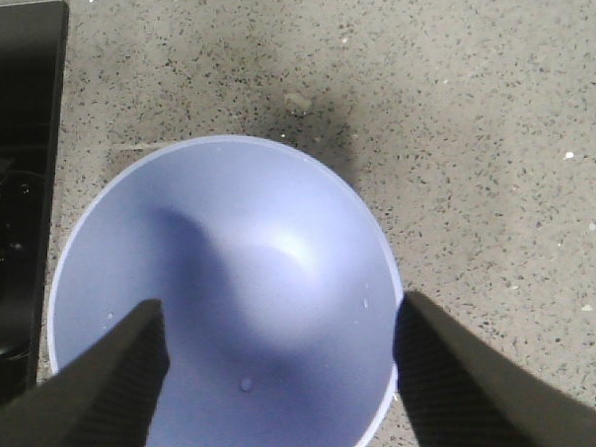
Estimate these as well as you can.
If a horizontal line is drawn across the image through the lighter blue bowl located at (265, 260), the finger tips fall below it.
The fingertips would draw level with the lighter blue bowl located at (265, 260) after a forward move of 0.135 m.
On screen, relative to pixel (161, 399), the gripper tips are higher.
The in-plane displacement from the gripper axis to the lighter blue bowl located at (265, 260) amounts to 0.009 m left and 0.051 m down.
